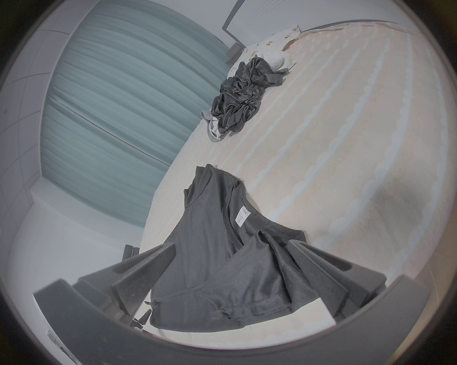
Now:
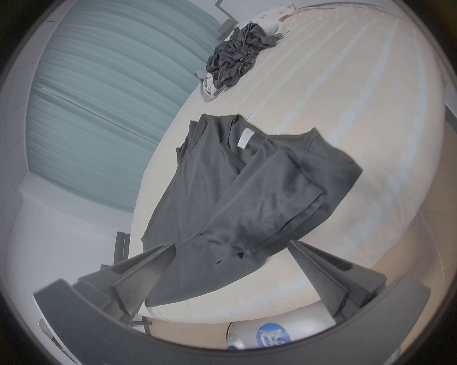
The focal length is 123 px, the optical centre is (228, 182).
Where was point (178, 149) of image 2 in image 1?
[185, 191]
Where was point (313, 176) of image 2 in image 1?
[289, 280]
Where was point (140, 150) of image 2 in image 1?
[152, 170]
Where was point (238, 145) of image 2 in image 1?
[236, 220]
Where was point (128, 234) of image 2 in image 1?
[137, 249]
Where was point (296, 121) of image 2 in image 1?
[291, 211]
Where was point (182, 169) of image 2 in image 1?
[189, 215]
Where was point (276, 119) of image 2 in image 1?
[272, 201]
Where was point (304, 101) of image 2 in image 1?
[303, 186]
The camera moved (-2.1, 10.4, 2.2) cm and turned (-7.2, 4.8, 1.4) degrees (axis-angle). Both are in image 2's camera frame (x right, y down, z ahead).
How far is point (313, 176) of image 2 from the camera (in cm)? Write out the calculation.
In image 1: (289, 280)
Lens distortion: too large to triangulate
Depth ≈ 10.7 cm
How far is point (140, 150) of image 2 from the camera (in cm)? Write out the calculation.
In image 1: (152, 170)
Lens distortion: too large to triangulate
Depth ≈ 147.1 cm
